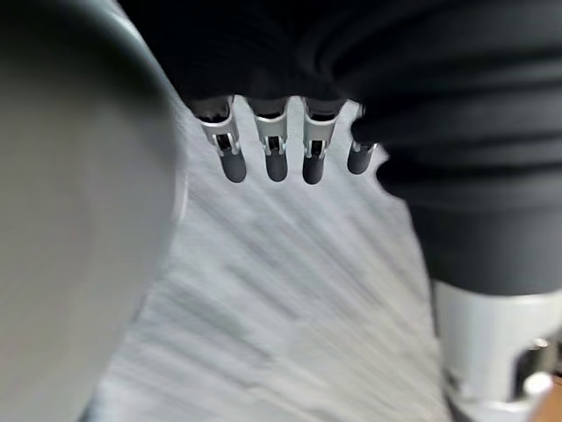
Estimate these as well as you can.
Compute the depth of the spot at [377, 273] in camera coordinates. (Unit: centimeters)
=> 83.5cm.
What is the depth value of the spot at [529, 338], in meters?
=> 0.066m.
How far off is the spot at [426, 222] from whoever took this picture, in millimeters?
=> 67mm.
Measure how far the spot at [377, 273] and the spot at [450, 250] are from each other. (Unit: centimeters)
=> 82.4cm.
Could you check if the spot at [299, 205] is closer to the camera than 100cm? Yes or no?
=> Yes.
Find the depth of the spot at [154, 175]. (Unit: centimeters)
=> 14.5cm.
